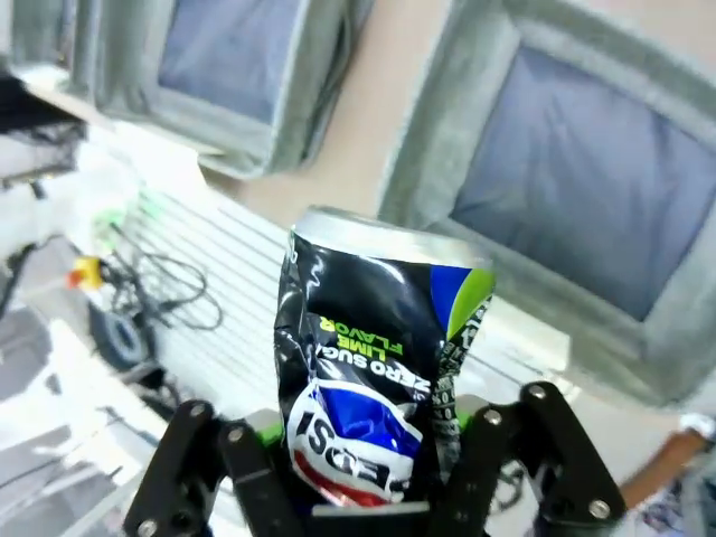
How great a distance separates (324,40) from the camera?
0.930 feet

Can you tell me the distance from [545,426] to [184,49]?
0.49 meters

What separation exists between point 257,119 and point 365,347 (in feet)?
1.17

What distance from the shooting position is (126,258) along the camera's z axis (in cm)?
74.6

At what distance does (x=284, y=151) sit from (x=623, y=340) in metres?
0.33

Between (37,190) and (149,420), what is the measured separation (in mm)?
588

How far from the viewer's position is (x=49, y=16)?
460mm

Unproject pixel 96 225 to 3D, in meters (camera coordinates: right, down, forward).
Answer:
(-0.515, -0.101, 0.688)

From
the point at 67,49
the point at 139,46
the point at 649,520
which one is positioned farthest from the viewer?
the point at 649,520

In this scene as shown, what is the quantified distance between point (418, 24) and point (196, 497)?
35.8 cm

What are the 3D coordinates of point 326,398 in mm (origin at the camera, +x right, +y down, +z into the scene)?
(-8, 31, 101)

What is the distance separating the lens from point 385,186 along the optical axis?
0.898 feet

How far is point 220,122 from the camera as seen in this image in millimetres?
403

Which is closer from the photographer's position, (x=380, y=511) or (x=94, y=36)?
(x=380, y=511)

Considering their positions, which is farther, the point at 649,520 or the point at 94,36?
the point at 649,520

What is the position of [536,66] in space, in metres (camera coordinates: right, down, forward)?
(0.139, -0.164, 0.269)

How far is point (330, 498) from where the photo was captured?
103 millimetres

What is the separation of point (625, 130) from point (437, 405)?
285mm

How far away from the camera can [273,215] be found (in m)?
0.42

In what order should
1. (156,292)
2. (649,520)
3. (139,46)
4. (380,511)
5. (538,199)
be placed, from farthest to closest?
(649,520) → (156,292) → (139,46) → (538,199) → (380,511)

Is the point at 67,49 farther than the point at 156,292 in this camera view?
No

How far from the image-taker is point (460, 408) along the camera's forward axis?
11.7 cm

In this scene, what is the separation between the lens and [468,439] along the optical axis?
3.85 inches
